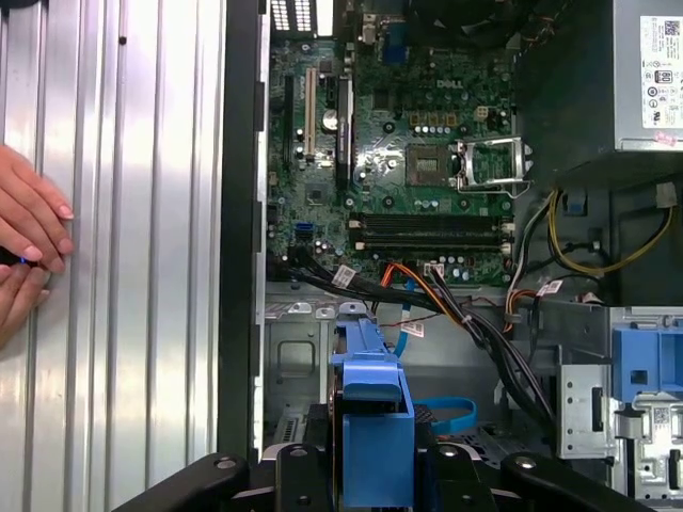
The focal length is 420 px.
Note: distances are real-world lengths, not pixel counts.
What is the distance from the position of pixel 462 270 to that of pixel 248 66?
270mm

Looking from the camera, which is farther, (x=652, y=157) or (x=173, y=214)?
(x=173, y=214)

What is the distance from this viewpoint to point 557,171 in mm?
356

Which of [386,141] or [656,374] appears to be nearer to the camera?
[656,374]

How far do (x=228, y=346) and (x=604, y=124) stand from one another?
295 mm

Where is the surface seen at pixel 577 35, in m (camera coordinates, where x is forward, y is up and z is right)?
(0.328, 0.178, 0.187)

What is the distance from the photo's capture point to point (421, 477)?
0.119m

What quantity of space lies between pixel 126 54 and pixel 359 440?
475mm

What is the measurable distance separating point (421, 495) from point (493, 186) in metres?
0.356

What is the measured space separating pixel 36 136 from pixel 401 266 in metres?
0.396

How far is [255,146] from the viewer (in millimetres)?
263

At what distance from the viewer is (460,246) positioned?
0.413 meters

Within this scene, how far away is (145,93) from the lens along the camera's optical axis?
438 millimetres

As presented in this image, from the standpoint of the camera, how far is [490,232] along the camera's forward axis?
1.363ft

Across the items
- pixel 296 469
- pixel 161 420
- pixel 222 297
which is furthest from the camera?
pixel 161 420

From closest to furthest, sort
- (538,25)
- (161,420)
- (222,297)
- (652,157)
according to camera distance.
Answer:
(222,297)
(652,157)
(538,25)
(161,420)

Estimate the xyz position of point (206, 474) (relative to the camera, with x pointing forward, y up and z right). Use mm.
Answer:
(100, -51, -32)

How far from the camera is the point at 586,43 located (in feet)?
1.039

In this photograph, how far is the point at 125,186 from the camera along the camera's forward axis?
1.423 feet

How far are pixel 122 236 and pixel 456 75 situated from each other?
37.9 centimetres

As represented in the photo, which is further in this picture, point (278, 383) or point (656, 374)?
point (278, 383)

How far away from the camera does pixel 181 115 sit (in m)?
0.438

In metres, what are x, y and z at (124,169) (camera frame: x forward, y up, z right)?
(0.434, 0.096, -0.223)
